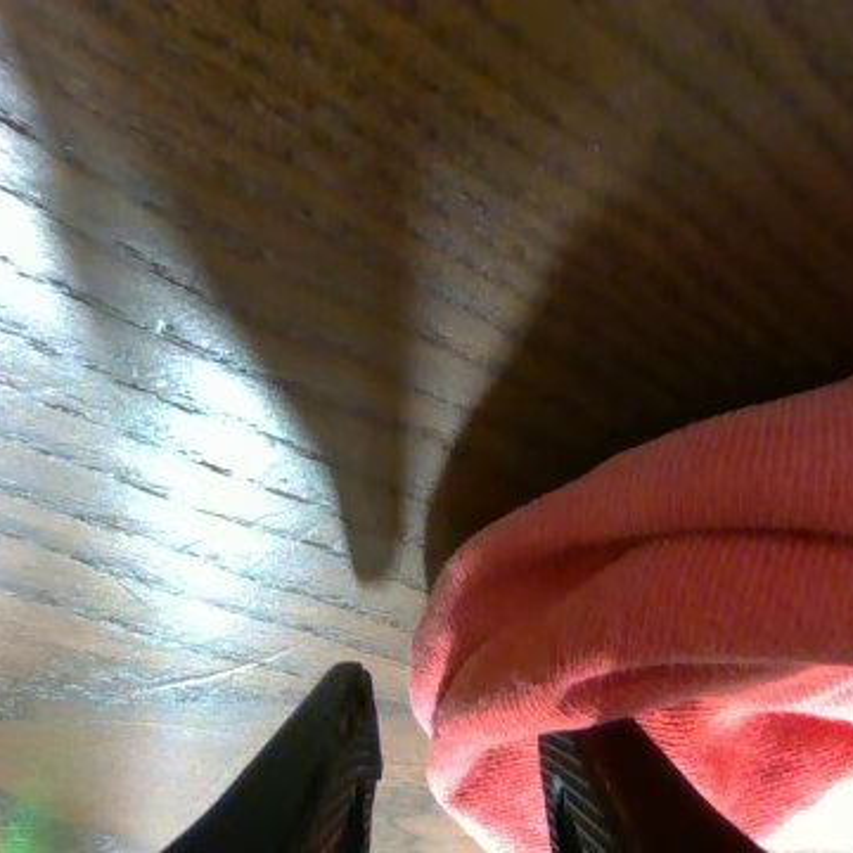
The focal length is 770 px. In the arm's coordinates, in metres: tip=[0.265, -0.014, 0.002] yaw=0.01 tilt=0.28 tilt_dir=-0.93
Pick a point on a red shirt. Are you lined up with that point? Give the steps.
Red shirt: at (809, 569)
Where the gripper would land: (450, 700)
Gap right in the picture ≈ 0.030 m
Gap up in the picture ≈ 0.032 m
Picture right, in the arm's axes = (cos(yaw), sin(yaw)) = (cos(0.01), sin(0.01)) = (1.000, 0.010)
Picture up, in the arm's axes = (-sin(yaw), cos(yaw)) = (-0.010, 1.000)
Move = gap right × picture right + gap up × picture up = 0.030 × (1.000, 0.010) + 0.032 × (-0.010, 1.000) = (0.030, 0.032) m
New position = tip + move = (0.265, -0.014) + (0.030, 0.032) = (0.295, 0.018) m
Distance to move = √(0.030² + 0.032²) = 0.044 m
Lined up (within 0.02 m)? 0.044 ≥ 0.02, so no
